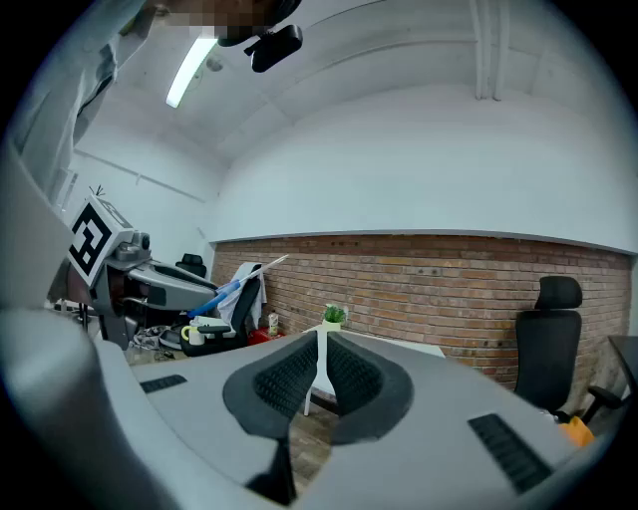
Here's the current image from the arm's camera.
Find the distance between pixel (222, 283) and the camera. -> 225.6 centimeters.
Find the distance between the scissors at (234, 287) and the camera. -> 17.7 centimeters.
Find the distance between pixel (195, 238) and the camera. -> 252.2 centimeters.
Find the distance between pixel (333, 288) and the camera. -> 120.1 centimeters.
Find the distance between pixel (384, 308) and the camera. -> 96.5 centimeters.
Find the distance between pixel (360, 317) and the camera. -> 103.7 centimeters.
